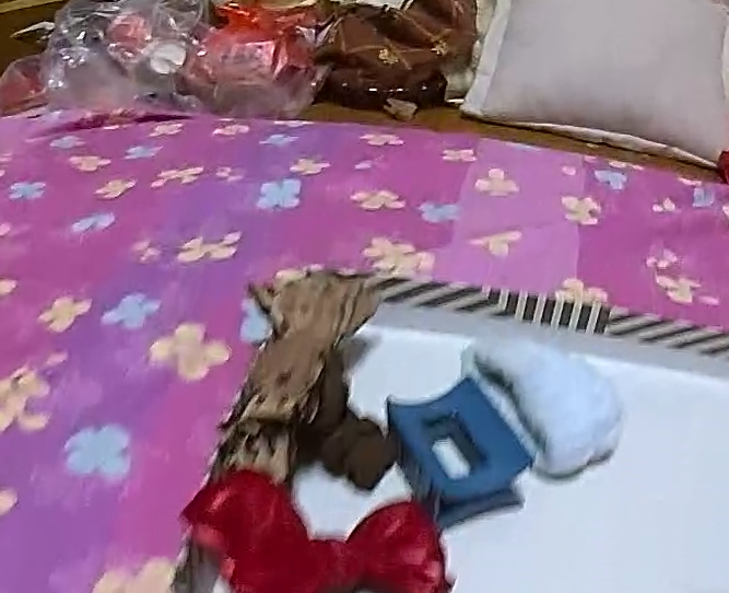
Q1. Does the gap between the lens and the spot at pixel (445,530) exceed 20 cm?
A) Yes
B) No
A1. A

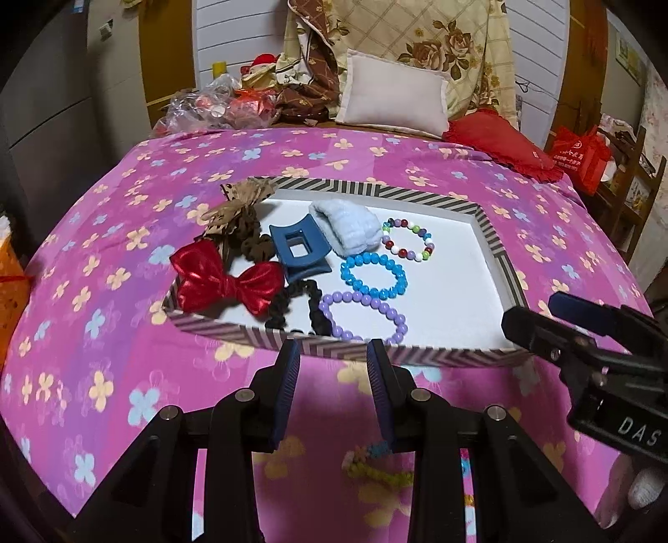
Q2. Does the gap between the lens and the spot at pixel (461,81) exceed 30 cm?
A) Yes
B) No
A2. A

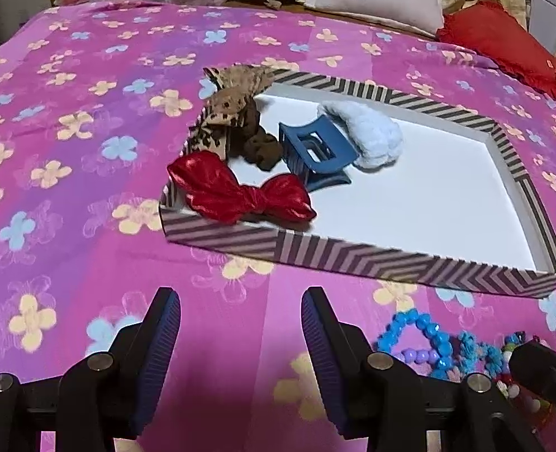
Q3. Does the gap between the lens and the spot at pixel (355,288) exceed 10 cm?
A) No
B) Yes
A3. B

